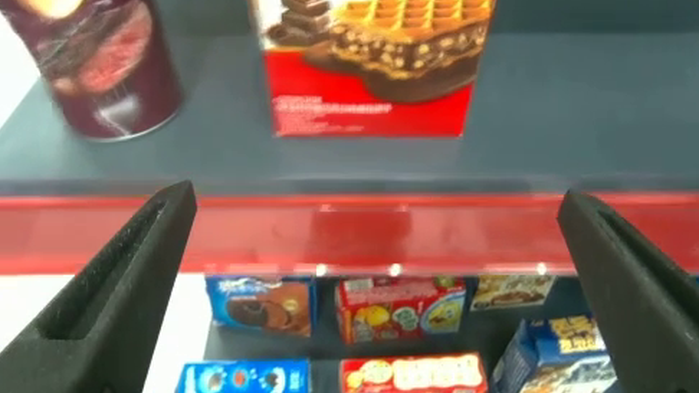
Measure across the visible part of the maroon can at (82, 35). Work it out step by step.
Physical size ≈ 5.9 cm
Edge pixels: (36, 61), (148, 0)
Size in pixels = √((148 - 36)² + (61 - 0)²) = 128 px
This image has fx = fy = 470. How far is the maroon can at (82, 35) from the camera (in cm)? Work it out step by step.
Distance = focal length · physical size / size in pixels = 470 · 5.9 / 128 = 21.7 cm
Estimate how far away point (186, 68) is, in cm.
28.8
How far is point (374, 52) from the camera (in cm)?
20.8
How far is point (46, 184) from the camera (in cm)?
22.6
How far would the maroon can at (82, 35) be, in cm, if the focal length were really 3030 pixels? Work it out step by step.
Distance = focal length · physical size / size in pixels = 3030 · 5.9 / 128 = 139.7 cm
